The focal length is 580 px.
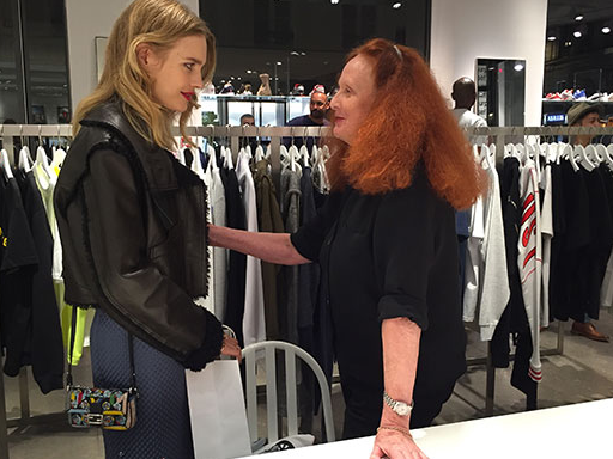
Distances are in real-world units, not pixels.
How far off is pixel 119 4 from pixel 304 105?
5.87 ft

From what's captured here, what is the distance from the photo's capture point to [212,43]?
4.83ft

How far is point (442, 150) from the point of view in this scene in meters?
1.32

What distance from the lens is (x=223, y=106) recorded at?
499 cm

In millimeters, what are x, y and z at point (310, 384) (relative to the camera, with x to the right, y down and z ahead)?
(20, 731, 2720)

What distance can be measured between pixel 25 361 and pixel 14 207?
0.67 m

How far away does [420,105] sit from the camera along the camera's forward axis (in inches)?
52.4

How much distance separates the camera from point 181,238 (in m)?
1.37

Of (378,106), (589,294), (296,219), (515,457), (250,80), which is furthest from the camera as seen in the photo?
(250,80)

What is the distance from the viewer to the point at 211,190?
8.34ft

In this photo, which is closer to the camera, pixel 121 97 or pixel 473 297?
pixel 121 97

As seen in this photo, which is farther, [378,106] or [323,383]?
[323,383]

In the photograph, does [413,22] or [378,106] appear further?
[413,22]

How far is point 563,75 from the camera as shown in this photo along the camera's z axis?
617 centimetres

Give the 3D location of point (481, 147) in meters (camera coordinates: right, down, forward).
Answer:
(0.89, -0.42, 2.95)

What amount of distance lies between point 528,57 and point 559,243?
3469 mm

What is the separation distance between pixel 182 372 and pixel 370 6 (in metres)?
5.10

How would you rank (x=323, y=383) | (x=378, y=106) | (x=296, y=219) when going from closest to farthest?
1. (x=378, y=106)
2. (x=323, y=383)
3. (x=296, y=219)

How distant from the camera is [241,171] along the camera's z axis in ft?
8.55

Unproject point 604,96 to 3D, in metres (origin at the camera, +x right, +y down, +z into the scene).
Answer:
(3.11, -1.40, 6.06)

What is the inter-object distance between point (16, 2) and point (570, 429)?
15.9ft

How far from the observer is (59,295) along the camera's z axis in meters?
2.52

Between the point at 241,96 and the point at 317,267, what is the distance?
280 centimetres
